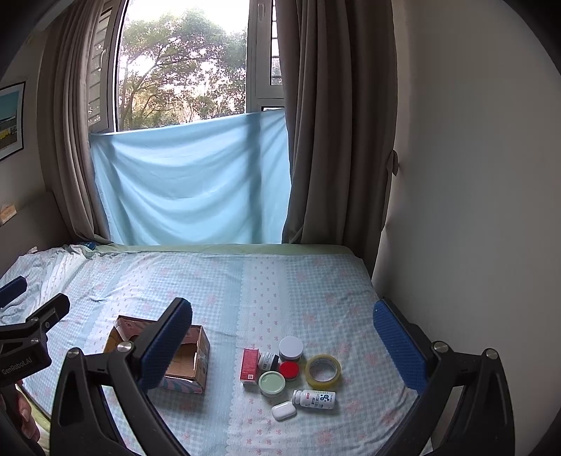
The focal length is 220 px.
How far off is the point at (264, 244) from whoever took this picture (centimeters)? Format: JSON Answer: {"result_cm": 104.6}
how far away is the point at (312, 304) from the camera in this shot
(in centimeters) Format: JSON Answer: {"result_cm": 73.8}
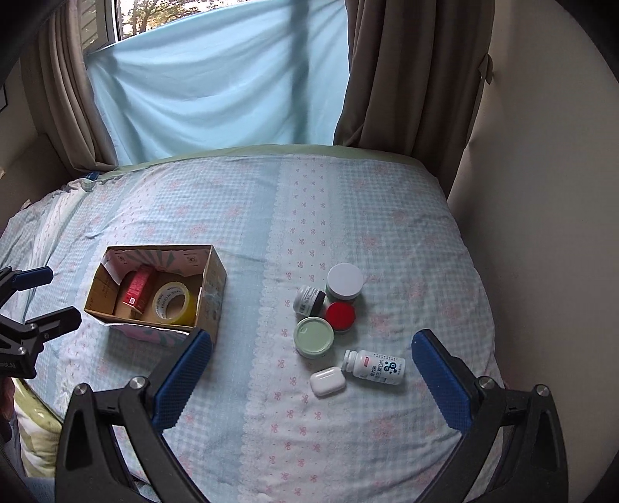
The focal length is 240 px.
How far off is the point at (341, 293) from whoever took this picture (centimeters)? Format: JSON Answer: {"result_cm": 42.2}
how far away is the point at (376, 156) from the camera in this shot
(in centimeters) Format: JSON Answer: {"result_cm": 74.7}
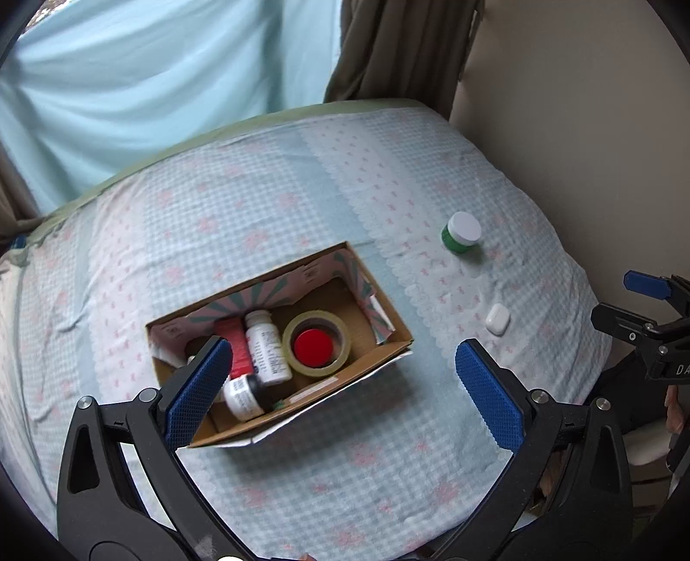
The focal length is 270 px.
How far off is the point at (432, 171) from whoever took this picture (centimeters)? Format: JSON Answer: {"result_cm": 61.1}
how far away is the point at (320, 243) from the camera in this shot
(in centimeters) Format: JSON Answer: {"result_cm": 47.9}
